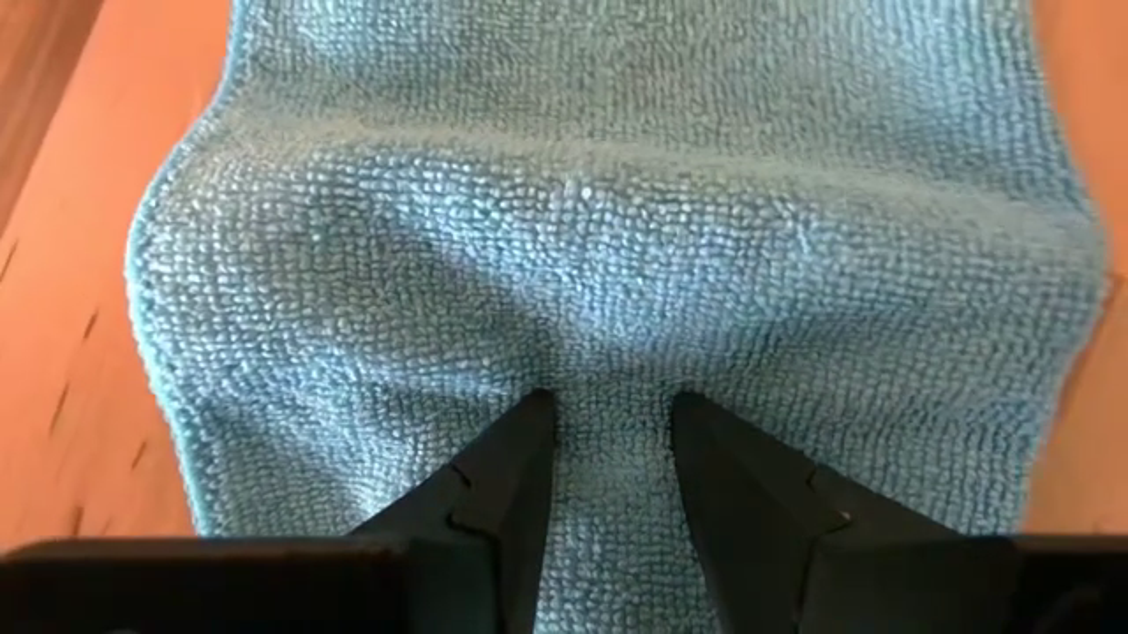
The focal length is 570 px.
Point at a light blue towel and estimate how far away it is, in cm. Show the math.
Position in the image: (607, 353)
Edge pixels: (133, 317), (1095, 317)
Span in the image = 1095 - 133 = 962 px
Real span ≈ 16.6 cm
Distance = focal length × real span / span in the image = 570 × 16.6 / 962 = 9.8 cm
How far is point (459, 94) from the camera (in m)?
0.108
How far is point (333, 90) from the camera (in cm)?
10.8
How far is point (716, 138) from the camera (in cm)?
10.4
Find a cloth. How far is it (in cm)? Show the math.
Position in the image: (607, 404)
Edge pixels: (133, 317), (1095, 317)
Span in the image = 1095 - 133 = 962 px
Real span ≈ 16.6 cm
Distance = focal length × real span / span in the image = 570 × 16.6 / 962 = 9.8 cm
